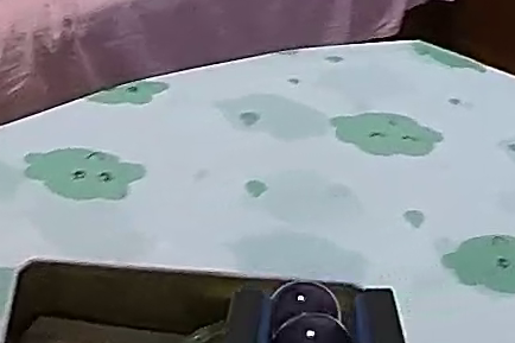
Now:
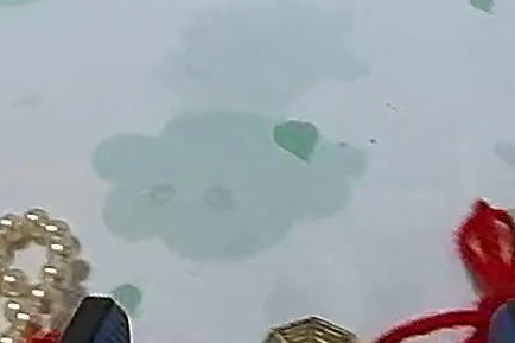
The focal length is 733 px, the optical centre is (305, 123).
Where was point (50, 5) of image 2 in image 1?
out of view
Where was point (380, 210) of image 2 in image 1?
out of view
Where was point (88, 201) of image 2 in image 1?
out of view
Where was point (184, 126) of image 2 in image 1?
out of view
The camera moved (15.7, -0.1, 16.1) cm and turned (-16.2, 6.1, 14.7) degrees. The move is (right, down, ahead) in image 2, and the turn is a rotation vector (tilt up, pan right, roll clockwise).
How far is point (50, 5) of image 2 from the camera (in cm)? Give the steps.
Match in image 1: out of view, so can't triangulate
Depth by eye ≈ 21.6 cm
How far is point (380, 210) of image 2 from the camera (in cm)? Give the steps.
Match in image 1: out of view, so can't triangulate
Depth by eye ≈ 16.9 cm
